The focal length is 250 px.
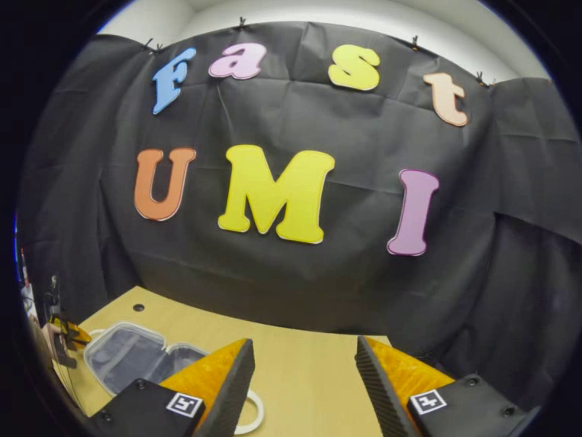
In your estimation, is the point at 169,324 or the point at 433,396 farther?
the point at 169,324

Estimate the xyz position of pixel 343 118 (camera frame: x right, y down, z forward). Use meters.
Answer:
(0.169, -0.384, 0.770)

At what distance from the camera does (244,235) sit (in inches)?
31.52

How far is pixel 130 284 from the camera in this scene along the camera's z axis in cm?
89.7

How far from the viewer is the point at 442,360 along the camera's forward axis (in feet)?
2.553

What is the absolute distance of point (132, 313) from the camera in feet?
2.300

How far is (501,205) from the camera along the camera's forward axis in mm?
725

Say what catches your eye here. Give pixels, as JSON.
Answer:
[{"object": "suitcase", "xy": [125, 349]}]

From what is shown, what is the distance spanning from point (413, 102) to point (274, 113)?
49.1cm

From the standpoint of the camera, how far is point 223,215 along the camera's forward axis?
80.7cm

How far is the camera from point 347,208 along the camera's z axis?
76.2 centimetres

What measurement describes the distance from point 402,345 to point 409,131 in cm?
86.9

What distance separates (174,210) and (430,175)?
88.1cm

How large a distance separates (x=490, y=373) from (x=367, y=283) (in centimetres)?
68.9

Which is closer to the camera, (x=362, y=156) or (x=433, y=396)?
(x=433, y=396)

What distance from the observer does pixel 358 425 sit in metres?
0.351

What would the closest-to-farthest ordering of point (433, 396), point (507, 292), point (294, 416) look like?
point (433, 396), point (294, 416), point (507, 292)

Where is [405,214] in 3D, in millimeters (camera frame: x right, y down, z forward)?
(354, -26, 729)
